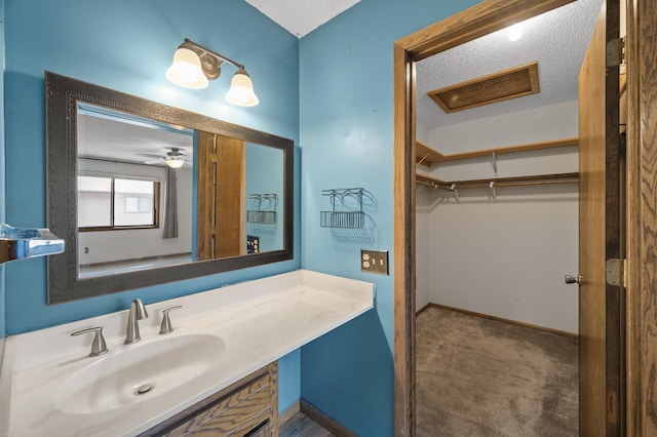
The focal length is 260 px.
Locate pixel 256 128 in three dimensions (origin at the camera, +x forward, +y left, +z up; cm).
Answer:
(156, 43, 53)

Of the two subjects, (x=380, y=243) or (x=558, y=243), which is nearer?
(x=380, y=243)

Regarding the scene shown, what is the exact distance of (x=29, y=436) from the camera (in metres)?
0.58

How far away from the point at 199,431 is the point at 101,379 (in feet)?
1.41

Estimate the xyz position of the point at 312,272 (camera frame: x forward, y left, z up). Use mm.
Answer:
(1726, 104, -352)

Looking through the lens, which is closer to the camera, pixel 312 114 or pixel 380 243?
pixel 380 243

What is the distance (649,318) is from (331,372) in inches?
56.4

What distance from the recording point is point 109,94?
103 cm

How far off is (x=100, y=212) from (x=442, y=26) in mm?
1660

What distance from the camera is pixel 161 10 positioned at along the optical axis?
1176mm

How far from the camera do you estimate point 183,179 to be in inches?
49.9

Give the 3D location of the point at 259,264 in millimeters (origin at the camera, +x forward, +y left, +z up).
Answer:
(1574, 413, -272)

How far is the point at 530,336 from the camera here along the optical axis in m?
2.80

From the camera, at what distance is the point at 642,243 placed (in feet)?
2.49

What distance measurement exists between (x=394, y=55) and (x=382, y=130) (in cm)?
38

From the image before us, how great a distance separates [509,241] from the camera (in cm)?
313

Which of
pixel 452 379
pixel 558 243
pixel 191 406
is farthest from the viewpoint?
pixel 558 243

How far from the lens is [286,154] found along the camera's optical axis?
5.66ft

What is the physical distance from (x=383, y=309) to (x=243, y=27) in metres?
1.75

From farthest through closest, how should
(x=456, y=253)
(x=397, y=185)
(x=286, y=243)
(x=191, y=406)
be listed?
(x=456, y=253), (x=286, y=243), (x=397, y=185), (x=191, y=406)

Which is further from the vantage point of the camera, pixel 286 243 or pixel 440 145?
pixel 440 145

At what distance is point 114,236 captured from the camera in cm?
107

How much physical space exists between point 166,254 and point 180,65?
2.69 ft
